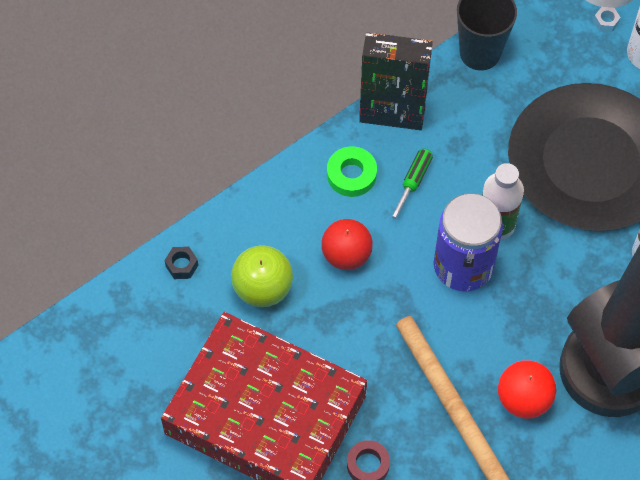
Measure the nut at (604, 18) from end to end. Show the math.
Actual span ≈ 3.6 cm
Edges: (594, 18), (619, 20)
Span in pixels = √((619 - 594)² + (20 - 18)²) = 25 px
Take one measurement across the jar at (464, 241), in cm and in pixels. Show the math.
Actual span ≈ 7.9 cm
Edges: (437, 236), (498, 248)
Span in pixels = √((498 - 437)² + (248 - 236)²) = 62 px
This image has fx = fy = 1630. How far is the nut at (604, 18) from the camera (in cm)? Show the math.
Distance from the camera = focal length · actual span / span in pixels = 1630 · 3.6 / 25 = 234.7 cm
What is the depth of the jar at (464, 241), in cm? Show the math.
Distance from the camera = focal length · actual span / span in pixels = 1630 · 7.9 / 62 = 207.7 cm
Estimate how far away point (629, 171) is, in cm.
225.9
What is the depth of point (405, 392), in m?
2.117
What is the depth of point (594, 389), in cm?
208.2
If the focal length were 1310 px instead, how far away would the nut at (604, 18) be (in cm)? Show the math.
Distance from the camera = focal length · actual span / span in pixels = 1310 · 3.6 / 25 = 188.6 cm
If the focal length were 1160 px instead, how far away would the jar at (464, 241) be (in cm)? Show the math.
Distance from the camera = focal length · actual span / span in pixels = 1160 · 7.9 / 62 = 147.8 cm
